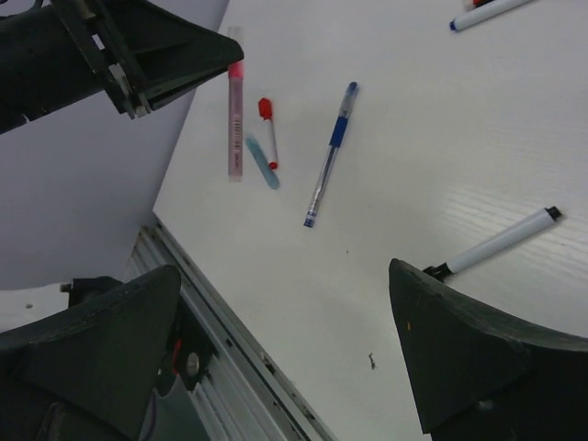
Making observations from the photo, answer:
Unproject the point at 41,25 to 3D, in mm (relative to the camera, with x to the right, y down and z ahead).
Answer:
(-155, -120, 219)

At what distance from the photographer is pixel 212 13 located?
2.199 feet

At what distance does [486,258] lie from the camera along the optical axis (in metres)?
0.234

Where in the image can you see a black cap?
[439,272]

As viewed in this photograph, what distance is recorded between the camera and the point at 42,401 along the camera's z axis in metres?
0.069

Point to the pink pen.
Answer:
[234,119]

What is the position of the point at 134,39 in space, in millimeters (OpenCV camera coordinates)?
(-110, -125, 246)

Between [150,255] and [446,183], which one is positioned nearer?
[446,183]

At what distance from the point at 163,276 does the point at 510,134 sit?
0.233 meters

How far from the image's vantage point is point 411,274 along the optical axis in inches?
4.83

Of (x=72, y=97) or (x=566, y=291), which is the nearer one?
(x=566, y=291)

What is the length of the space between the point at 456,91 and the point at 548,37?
0.063 metres

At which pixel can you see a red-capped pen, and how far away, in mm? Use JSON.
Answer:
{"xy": [268, 133], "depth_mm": 459}

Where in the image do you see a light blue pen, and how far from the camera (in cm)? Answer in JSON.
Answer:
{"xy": [262, 163], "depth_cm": 44.8}

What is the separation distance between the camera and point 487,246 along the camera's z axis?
229 mm

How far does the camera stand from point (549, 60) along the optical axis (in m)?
0.232

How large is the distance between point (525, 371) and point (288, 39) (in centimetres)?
49.3

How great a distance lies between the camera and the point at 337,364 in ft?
0.998

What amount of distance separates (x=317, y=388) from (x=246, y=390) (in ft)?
0.340

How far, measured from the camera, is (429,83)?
0.971 feet

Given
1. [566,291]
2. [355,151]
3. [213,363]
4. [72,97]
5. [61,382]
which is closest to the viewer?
[61,382]
